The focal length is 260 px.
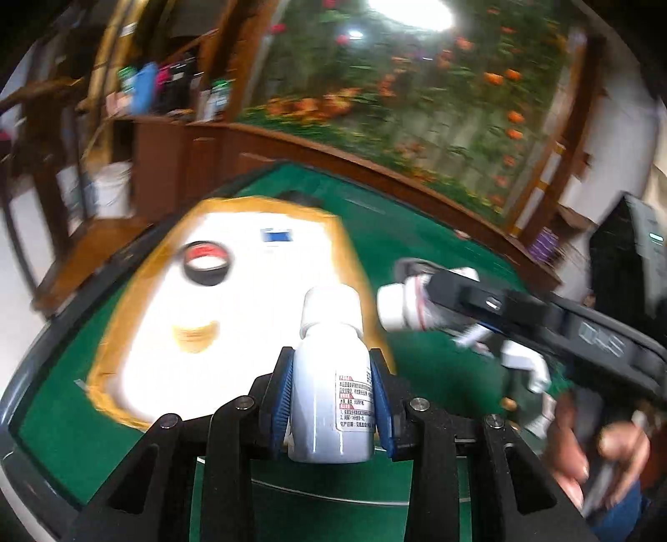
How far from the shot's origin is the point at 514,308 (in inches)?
3.89

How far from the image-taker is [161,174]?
117.1 centimetres

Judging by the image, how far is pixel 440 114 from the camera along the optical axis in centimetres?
106.3

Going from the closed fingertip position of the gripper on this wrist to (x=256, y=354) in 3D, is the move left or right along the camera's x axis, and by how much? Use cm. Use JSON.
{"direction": "left", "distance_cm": 5.9}

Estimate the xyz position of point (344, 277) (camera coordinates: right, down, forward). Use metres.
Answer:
(0.015, -0.010, 0.260)

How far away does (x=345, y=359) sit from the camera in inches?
3.85

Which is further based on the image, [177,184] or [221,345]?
[177,184]

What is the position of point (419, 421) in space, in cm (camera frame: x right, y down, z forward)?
(2.7, 4.1, 6.8)

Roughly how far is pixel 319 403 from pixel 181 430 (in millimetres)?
50

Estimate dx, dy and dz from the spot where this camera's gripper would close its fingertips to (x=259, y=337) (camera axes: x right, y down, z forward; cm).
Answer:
(-6.0, 0.8, 7.9)

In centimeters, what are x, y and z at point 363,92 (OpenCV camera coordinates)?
(17.2, -100.3, 103.4)

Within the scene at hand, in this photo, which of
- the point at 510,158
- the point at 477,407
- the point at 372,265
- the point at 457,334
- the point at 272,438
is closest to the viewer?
the point at 272,438

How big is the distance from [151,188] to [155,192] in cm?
4.1

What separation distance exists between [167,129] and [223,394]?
1504mm

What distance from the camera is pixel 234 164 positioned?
127.0cm

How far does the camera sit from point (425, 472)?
4.8 centimetres

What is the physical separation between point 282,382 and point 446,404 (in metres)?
0.204

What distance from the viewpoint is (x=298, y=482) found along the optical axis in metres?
0.132

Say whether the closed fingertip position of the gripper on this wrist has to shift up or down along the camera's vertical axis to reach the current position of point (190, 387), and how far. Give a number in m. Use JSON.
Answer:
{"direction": "down", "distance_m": 0.036}

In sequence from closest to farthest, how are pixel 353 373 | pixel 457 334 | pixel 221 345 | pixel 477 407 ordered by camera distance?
pixel 353 373, pixel 221 345, pixel 477 407, pixel 457 334

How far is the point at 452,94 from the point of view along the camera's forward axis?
967 mm

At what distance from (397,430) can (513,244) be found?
170.9cm

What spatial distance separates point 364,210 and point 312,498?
1.767ft

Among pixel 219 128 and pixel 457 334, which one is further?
pixel 219 128

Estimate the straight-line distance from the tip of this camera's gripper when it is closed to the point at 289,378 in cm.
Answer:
3.6

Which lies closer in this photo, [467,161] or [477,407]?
[477,407]

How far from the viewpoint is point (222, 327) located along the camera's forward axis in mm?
204
